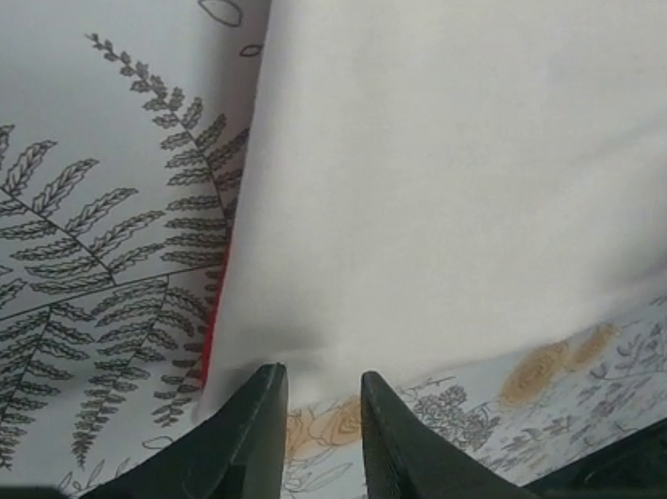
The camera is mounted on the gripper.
Operator: how much left or right till im lined up with the white cloth near (527, 119)
Round it.
Robot: right 5 cm
Operator: How far forward must the end effector still travel before its fingertips draw level with the white cloth near (527, 119)? Round it.
Robot: about 5 cm
